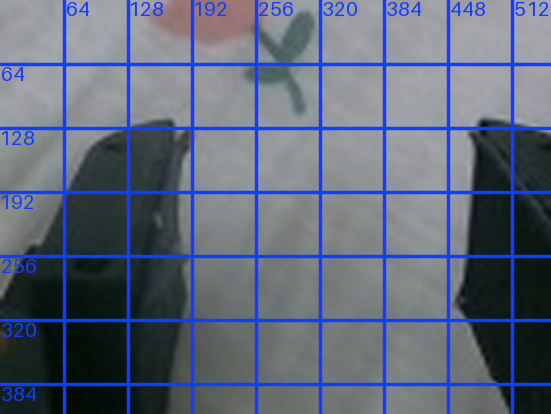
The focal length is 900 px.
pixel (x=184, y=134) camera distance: 0.128 metres.
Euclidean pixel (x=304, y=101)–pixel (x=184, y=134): 0.021 metres.
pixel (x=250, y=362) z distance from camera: 0.119 metres.
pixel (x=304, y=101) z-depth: 0.138 metres.
